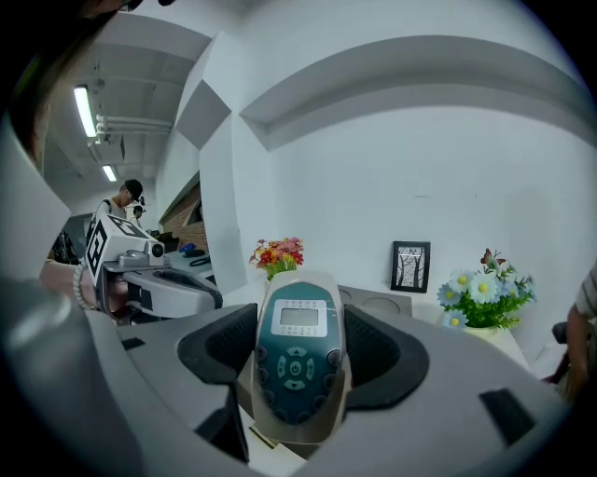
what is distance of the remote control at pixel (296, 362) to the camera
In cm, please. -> Around 6.2 centimetres
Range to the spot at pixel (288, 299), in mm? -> Around 93 millimetres
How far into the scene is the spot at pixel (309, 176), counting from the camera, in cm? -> Around 51.8 centimetres
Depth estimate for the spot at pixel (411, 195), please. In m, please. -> Around 0.345 metres
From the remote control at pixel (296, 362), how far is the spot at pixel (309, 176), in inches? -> Around 21.6 inches
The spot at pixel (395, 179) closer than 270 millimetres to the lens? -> No
